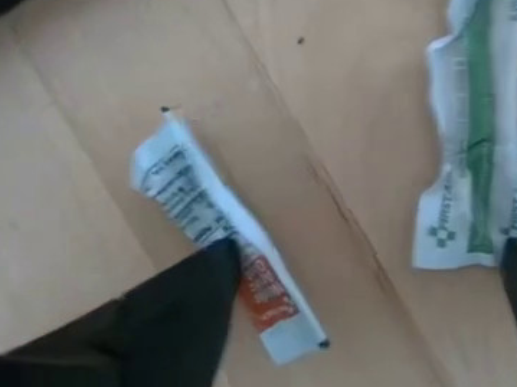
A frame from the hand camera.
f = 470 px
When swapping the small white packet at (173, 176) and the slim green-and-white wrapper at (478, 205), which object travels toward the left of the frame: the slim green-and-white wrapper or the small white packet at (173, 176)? the slim green-and-white wrapper
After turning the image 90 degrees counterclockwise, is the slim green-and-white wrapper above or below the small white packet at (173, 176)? above
